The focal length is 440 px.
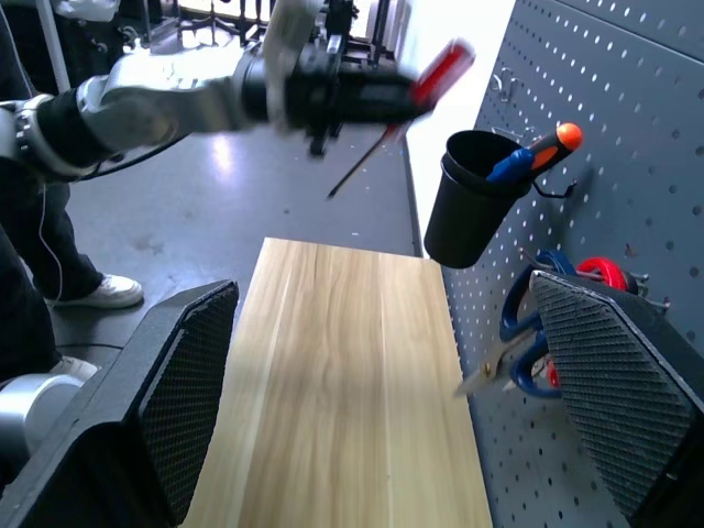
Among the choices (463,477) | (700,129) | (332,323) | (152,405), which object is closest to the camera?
(152,405)

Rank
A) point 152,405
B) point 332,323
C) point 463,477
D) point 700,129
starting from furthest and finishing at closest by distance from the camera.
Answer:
point 332,323 → point 463,477 → point 700,129 → point 152,405

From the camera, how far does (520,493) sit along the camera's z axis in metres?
0.382

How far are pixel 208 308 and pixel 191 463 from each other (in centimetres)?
2.8

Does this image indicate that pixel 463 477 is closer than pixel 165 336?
No

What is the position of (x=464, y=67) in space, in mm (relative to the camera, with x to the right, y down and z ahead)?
(79, -128, 286)

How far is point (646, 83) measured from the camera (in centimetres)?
28.1

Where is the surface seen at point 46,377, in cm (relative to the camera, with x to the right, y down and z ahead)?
(-29.1, 11.4, 41.4)

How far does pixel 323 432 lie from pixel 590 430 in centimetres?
39.7

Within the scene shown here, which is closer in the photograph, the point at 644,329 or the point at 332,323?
the point at 644,329

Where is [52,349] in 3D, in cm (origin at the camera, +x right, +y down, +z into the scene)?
(-67.8, 20.5, 98.5)

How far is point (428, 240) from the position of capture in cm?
45.8

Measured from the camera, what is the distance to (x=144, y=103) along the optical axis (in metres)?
0.338

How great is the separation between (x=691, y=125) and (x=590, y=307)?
233mm

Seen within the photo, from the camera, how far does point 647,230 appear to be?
0.879ft

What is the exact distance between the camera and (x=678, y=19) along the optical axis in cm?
26.0

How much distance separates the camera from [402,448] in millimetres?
446

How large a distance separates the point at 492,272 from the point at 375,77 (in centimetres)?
29.9

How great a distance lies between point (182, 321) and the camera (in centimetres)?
7.5

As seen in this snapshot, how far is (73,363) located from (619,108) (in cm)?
121.0

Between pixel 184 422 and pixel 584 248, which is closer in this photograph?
pixel 184 422

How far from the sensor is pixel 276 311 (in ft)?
1.881

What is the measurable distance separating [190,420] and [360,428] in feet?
1.355
